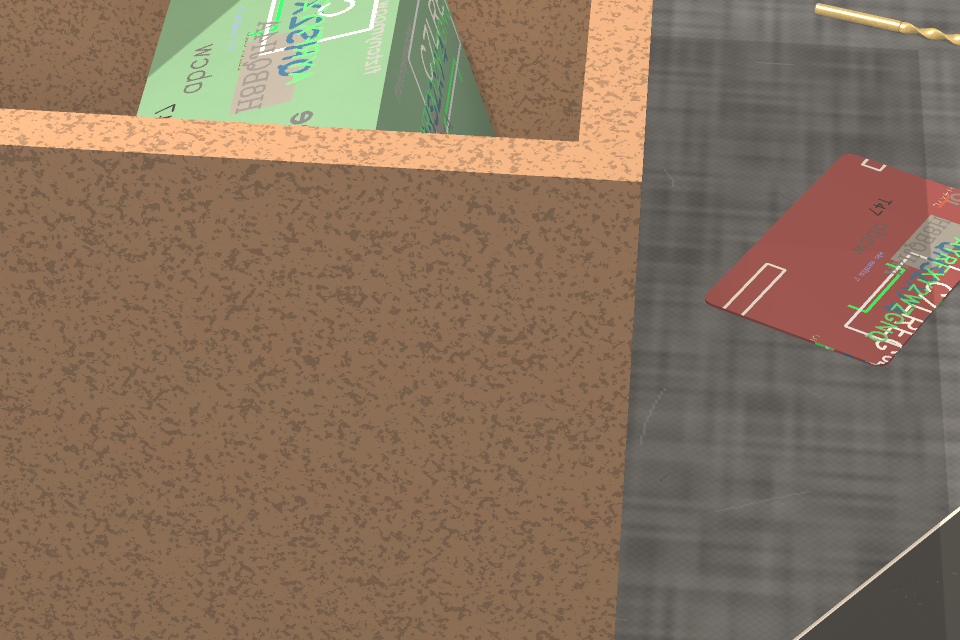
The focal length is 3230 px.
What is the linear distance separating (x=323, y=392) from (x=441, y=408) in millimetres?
23

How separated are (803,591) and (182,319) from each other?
20.4 cm

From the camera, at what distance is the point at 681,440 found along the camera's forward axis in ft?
2.664

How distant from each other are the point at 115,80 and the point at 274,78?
0.379ft

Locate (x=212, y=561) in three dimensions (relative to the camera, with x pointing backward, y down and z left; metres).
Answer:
(-0.664, 0.050, 0.055)

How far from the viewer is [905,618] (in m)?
0.747

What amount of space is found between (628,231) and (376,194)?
4.8 centimetres

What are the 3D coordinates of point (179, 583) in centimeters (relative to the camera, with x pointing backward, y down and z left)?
(-66.8, 5.5, 6.2)

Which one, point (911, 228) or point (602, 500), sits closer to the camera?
point (602, 500)

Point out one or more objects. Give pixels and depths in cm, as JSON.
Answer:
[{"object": "card", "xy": [852, 262], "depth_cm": 87.5}]

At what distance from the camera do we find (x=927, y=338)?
2.785ft

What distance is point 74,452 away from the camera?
0.649 metres

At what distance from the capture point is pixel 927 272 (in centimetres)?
87.2

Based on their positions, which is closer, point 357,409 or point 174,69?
point 357,409

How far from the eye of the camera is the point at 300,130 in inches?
24.11

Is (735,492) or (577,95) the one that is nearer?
(735,492)

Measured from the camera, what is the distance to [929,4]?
0.987 m

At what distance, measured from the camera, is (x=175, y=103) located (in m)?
0.792
